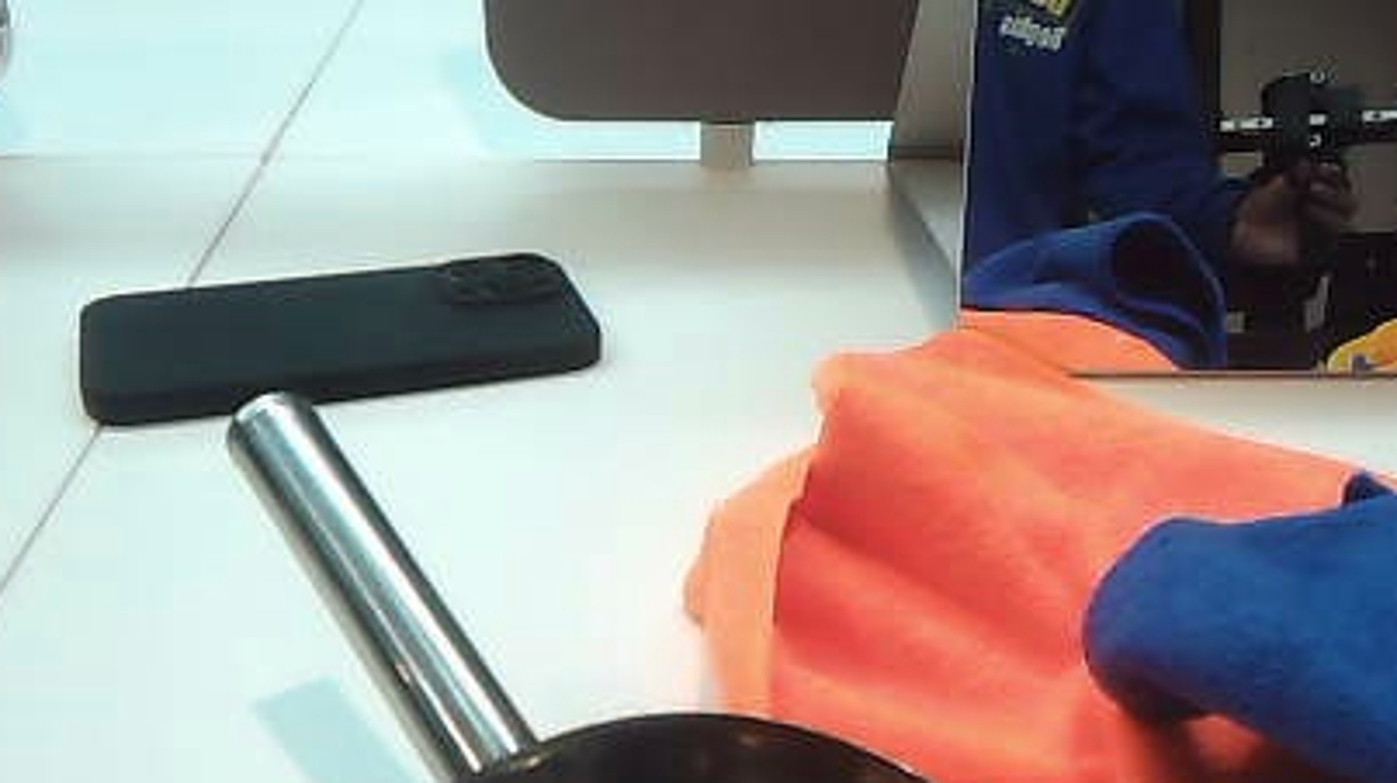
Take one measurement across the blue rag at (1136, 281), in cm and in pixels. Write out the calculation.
Actual size ≈ 7.1 cm
Opposite edges: (1011, 246), (1222, 305)
Size in pixels = √((1222 − 1011)² + (305 − 246)²) = 219 px
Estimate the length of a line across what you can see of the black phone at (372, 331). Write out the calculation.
Actual size ≈ 16.1 cm
Opposite edges: (81, 364), (587, 308)
Size in pixels = √((587 − 81)² + (364 − 308)²) = 509 px
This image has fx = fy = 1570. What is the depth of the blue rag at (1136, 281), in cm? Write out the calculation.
Distance = focal length × actual size / size in pixels = 1570 × 7.1 / 219 = 50.9 cm
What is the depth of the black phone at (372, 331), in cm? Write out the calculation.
Distance = focal length × actual size / size in pixels = 1570 × 16.1 / 509 = 49.7 cm
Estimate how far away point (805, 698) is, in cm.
32.7
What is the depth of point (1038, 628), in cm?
35.4
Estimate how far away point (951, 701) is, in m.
0.35
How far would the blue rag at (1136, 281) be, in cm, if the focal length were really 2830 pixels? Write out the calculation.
Distance = focal length × actual size / size in pixels = 2830 × 7.1 / 219 = 91.7 cm
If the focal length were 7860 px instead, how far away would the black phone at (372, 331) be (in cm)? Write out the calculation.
Distance = focal length × actual size / size in pixels = 7860 × 16.1 / 509 = 248.6 cm
